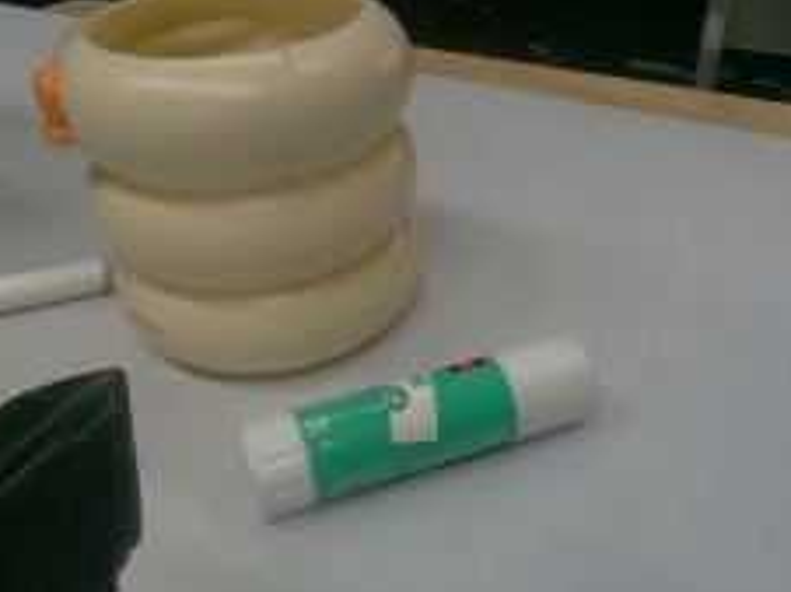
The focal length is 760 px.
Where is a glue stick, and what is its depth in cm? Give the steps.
Pixel: (362, 439)
Edges: (254, 471), (594, 374)
Apparent span = √((594 − 254)² + (471 − 374)²) = 354 px
True span ≈ 9.5 cm
Distance = focal length × true span / apparent span = 760 × 9.5 / 354 = 20.4 cm
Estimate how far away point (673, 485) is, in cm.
20.5
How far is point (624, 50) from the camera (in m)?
1.678
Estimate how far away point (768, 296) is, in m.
0.269
